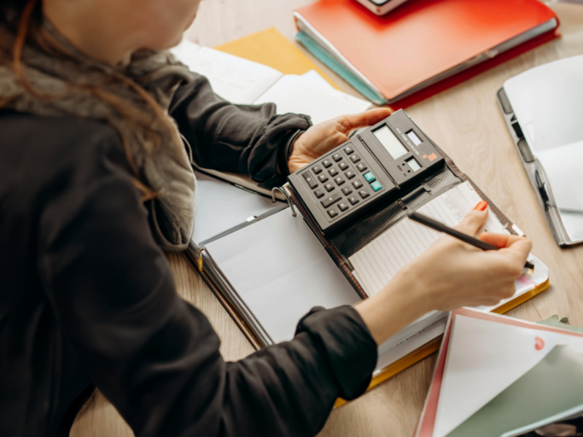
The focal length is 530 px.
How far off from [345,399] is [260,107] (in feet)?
1.50

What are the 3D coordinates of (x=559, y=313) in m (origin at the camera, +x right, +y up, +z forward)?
(0.32, -0.11, 0.61)

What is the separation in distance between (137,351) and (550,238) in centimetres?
52

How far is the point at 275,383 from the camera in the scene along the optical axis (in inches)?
20.5

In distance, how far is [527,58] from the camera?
0.87 meters

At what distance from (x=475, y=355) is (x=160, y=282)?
1.11 ft

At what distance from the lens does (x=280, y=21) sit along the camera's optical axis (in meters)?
1.00

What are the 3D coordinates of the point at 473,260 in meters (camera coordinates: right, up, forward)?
(0.20, -0.05, 0.55)

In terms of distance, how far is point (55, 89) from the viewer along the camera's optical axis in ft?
1.47

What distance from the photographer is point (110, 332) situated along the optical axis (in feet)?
1.51

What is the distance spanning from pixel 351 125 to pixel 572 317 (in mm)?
380

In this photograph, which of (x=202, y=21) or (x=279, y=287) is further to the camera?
(x=202, y=21)

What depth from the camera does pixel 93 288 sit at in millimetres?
451

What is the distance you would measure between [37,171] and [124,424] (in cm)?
31

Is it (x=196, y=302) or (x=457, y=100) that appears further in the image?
(x=457, y=100)

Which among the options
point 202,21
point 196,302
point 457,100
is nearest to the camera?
point 196,302

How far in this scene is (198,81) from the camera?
0.83 metres

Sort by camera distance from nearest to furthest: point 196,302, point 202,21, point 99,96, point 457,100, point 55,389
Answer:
1. point 99,96
2. point 55,389
3. point 196,302
4. point 457,100
5. point 202,21

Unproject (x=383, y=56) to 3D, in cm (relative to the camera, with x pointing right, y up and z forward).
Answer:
(15, 27, 88)

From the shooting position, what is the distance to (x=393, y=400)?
1.88 feet

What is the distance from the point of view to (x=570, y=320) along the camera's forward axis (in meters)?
0.60

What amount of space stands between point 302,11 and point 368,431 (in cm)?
72

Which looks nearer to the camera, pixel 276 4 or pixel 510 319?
pixel 510 319
